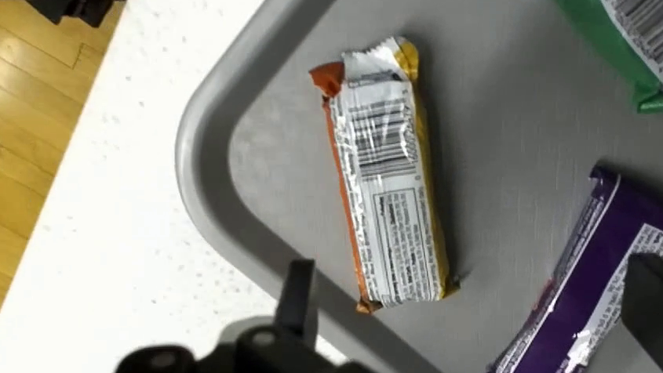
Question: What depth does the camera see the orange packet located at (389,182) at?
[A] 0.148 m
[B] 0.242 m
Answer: B

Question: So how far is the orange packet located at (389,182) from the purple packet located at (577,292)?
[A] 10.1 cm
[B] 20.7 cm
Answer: A

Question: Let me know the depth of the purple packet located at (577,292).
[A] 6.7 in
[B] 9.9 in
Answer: B

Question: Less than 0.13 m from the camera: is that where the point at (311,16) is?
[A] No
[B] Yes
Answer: A

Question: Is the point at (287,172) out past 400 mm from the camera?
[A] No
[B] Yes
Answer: A

